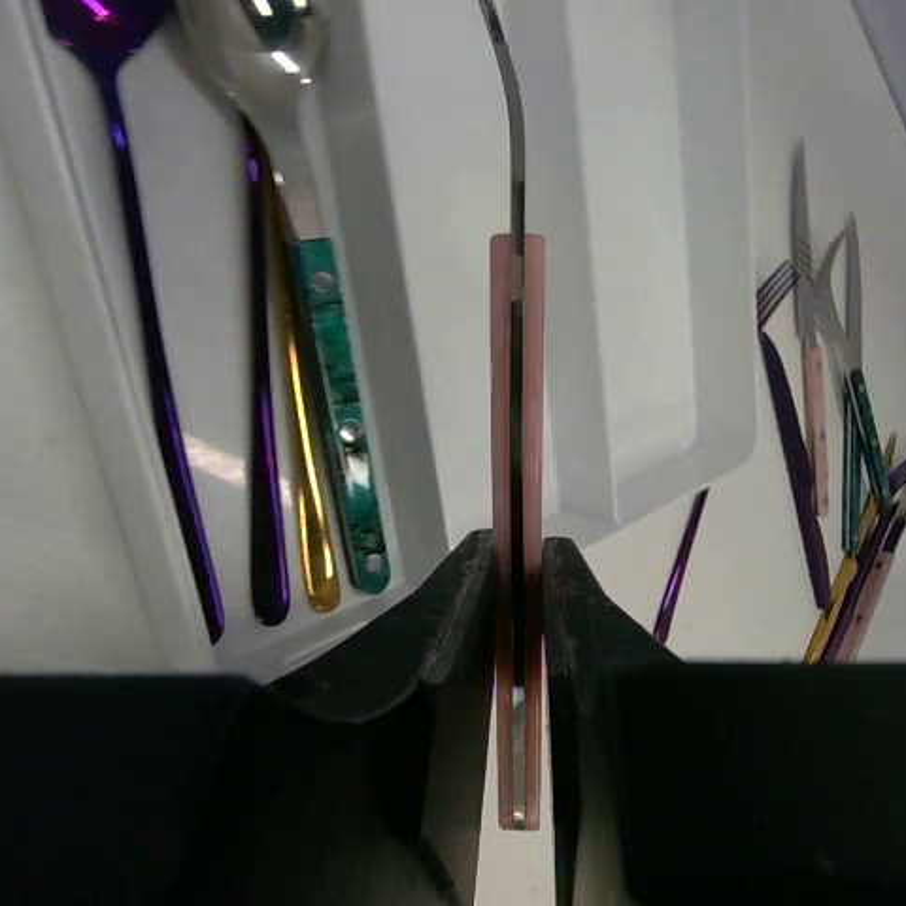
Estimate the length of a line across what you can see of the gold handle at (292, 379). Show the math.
True size ≈ 13.4 cm
Edges: (264, 178), (326, 612)
Size in the image = √((326 − 264)² + (612 − 178)²) = 438 px
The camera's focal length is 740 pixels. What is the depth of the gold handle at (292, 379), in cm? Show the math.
Depth = focal length × true size / size in the image = 740 × 13.4 / 438 = 22.6 cm
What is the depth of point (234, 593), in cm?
22.1
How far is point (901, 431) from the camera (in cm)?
57.2
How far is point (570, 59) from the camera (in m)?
0.285
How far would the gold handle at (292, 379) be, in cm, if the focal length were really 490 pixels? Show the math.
Depth = focal length × true size / size in the image = 490 × 13.4 / 438 = 15.0 cm
